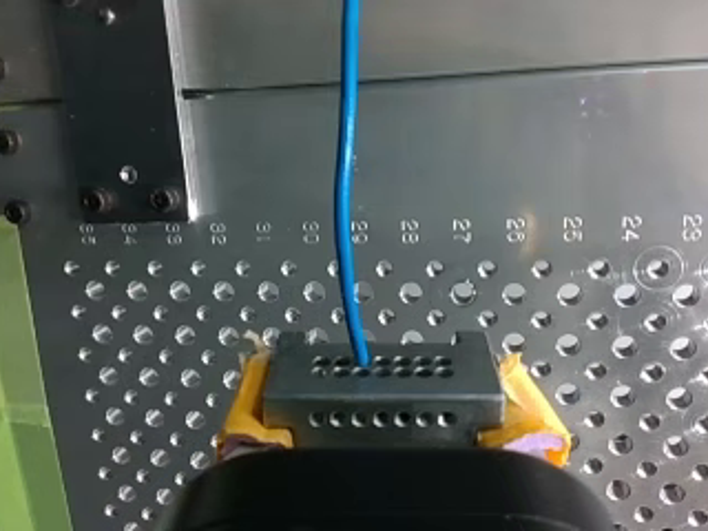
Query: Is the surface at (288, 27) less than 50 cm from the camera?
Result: Yes.
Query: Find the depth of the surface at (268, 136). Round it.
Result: 26 cm or so.
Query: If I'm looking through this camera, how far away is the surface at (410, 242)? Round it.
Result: Somewhere near 26 cm.
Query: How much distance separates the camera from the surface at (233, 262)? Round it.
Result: Estimated at 28 cm.
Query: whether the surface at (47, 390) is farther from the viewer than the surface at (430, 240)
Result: Yes.
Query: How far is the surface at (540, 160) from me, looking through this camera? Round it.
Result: Estimated at 24 cm.
